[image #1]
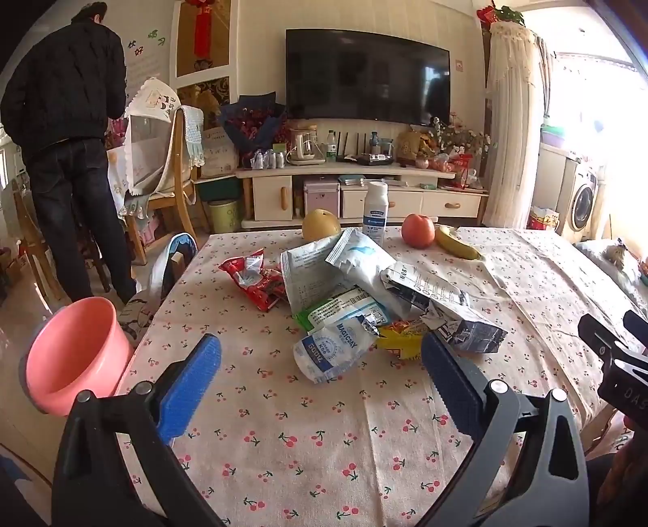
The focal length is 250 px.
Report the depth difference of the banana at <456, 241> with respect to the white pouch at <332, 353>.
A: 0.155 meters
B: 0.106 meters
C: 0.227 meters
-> C
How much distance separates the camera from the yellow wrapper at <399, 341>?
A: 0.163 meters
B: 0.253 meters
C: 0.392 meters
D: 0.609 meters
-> B
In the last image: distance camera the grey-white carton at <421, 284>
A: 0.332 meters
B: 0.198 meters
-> A
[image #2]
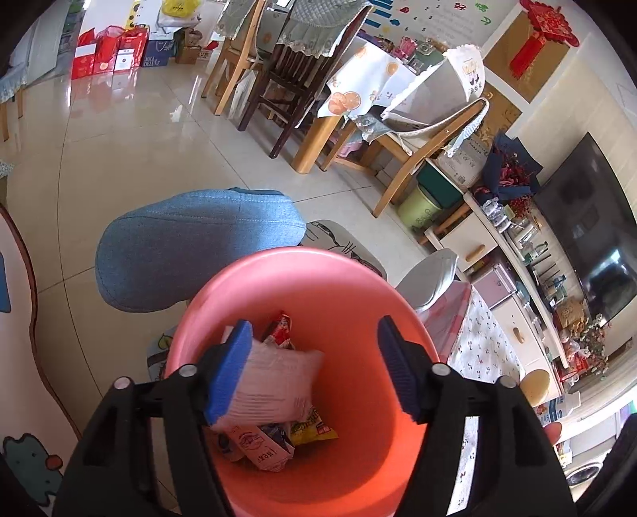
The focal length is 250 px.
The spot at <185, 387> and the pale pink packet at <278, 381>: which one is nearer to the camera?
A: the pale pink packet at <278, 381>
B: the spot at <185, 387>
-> B
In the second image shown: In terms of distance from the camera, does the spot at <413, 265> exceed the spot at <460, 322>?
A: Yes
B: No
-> A
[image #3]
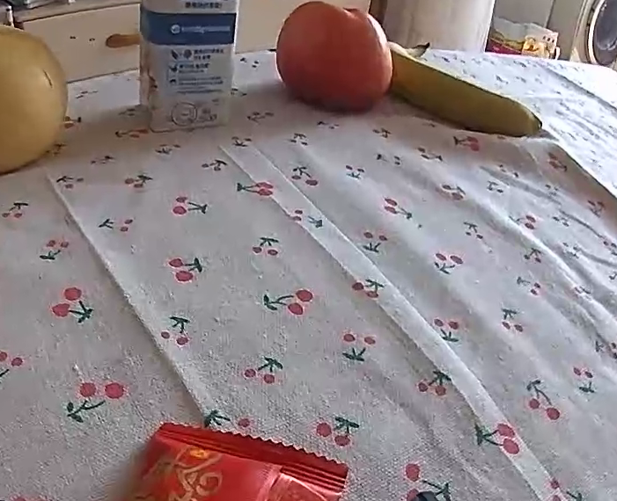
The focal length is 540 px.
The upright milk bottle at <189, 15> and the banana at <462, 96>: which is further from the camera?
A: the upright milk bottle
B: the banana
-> B
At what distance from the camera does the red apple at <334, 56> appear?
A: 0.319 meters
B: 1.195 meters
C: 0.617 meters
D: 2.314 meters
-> A
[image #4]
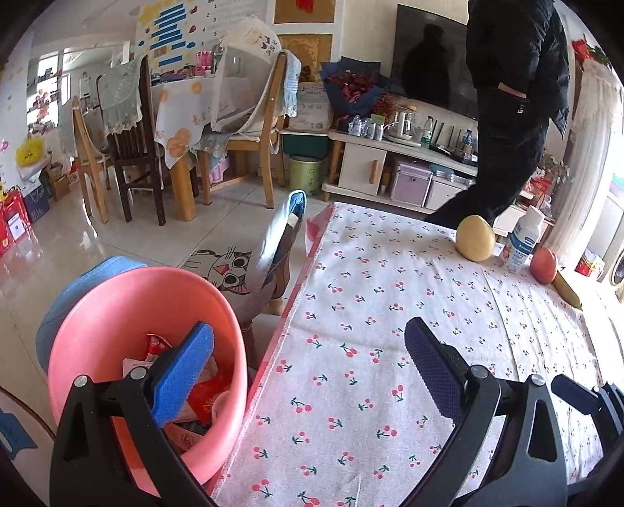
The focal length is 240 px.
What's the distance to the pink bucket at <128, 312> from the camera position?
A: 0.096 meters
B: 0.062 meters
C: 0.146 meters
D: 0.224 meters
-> D
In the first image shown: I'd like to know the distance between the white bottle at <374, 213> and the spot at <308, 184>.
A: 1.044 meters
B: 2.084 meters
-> A
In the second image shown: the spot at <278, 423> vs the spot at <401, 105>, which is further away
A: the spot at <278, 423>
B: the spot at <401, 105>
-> B
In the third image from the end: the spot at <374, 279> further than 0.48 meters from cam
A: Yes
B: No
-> B
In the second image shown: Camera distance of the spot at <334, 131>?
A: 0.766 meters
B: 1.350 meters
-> B
